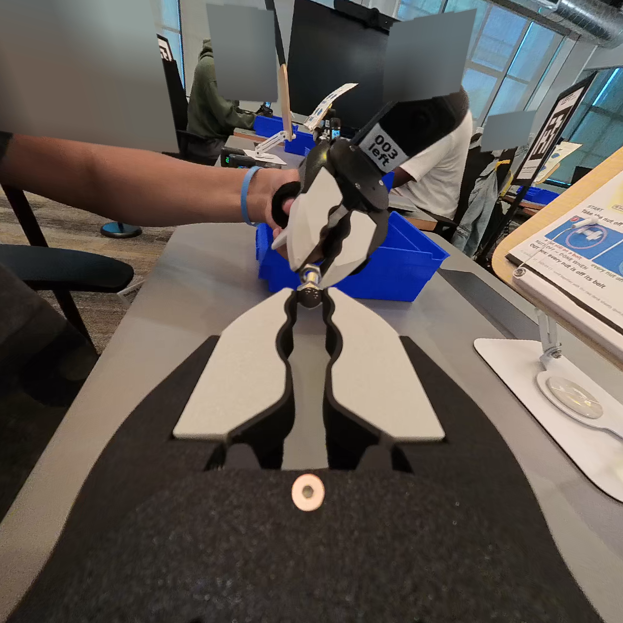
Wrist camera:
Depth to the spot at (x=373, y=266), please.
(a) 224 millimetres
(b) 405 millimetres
(b)
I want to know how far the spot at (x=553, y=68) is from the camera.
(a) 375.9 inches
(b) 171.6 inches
(b)
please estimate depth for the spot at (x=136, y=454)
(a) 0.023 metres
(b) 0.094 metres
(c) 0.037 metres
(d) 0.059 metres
(d)
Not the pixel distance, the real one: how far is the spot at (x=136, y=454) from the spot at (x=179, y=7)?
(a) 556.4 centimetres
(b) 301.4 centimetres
(a)
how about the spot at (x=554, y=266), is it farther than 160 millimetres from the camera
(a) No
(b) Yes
(b)
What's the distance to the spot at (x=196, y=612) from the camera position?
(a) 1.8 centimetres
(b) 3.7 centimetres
(b)
